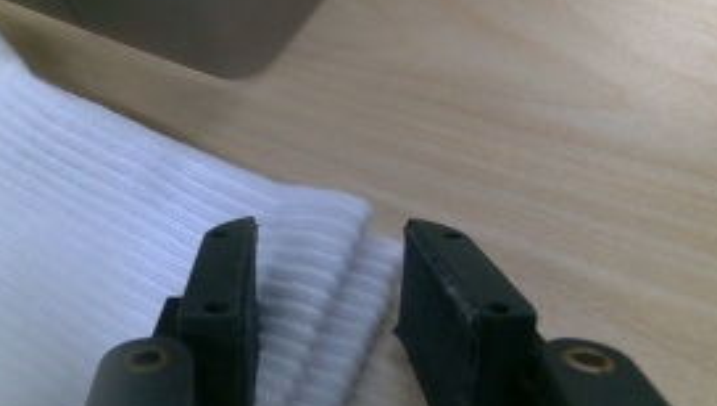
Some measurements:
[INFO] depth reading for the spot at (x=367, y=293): 9.9 centimeters
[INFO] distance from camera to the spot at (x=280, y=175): 13.6 centimeters
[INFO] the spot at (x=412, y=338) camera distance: 9.7 centimeters
